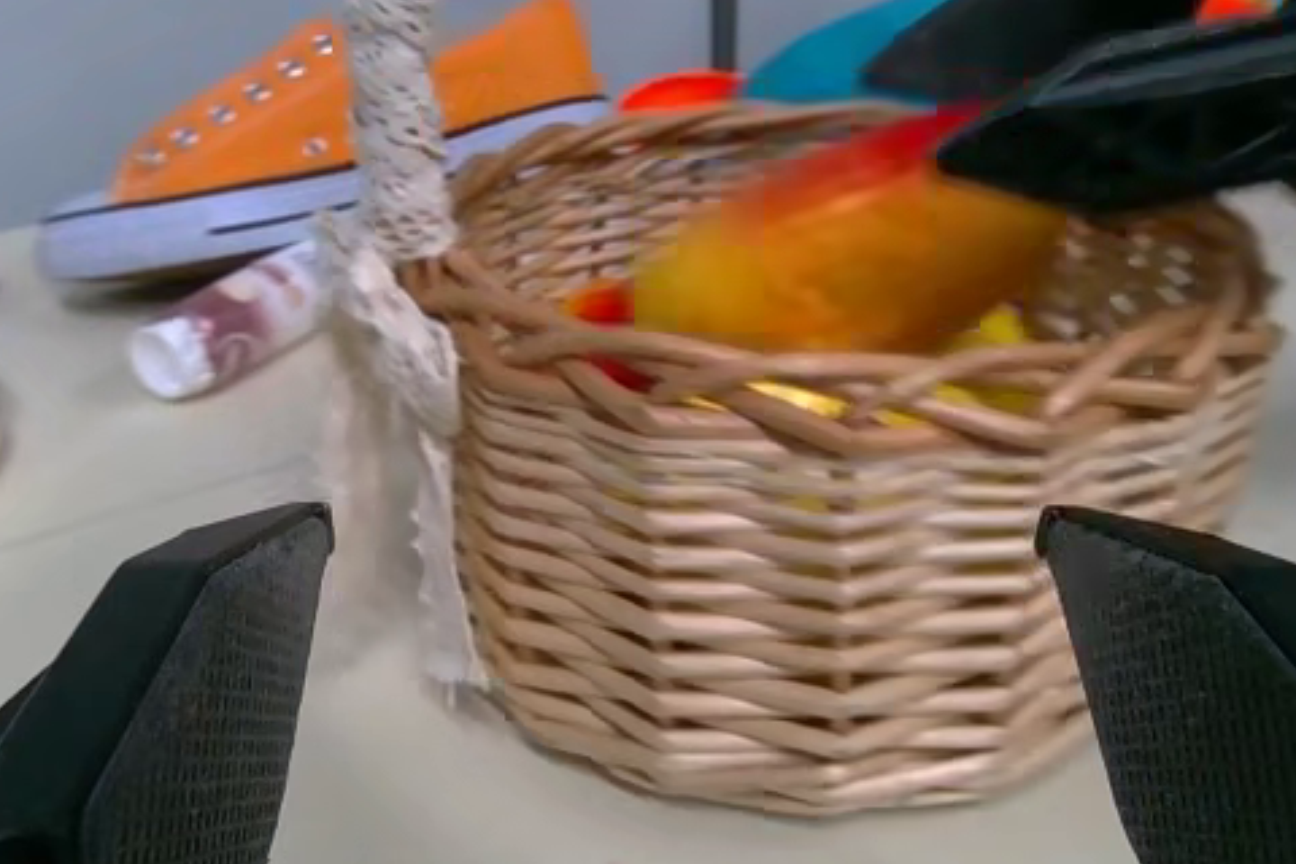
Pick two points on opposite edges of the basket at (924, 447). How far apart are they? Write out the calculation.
True size ~ 15.8 cm
Edges: (458, 490), (1256, 417)
Size in pixels = sqrt((1256 - 458)**2 + (490 - 417)**2) = 801 px
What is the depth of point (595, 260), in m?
0.33
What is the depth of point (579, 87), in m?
0.47
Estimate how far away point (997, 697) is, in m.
0.20
